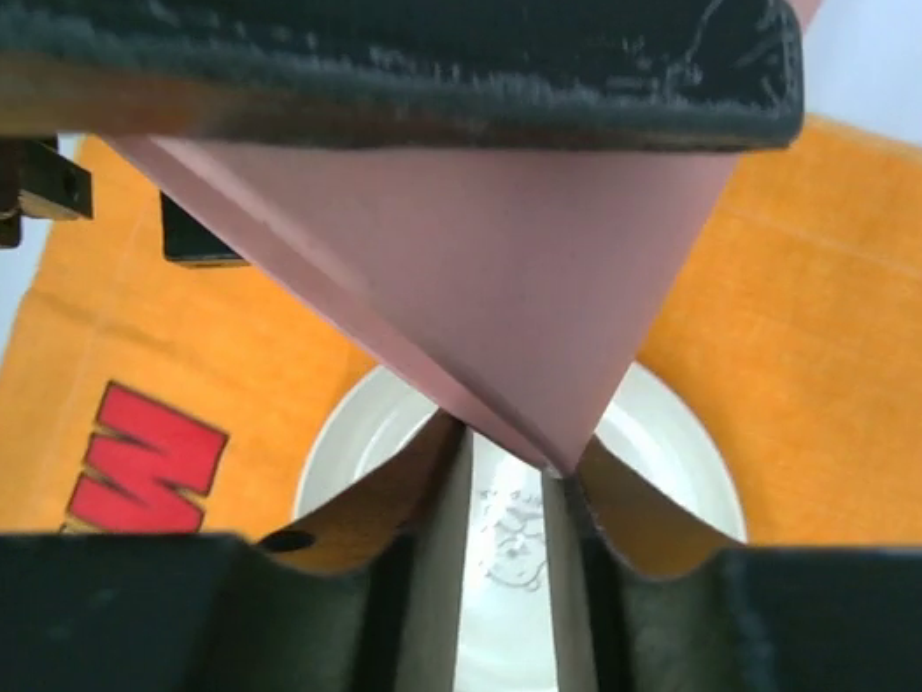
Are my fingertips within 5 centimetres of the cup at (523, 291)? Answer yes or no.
no
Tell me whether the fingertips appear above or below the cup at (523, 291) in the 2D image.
below
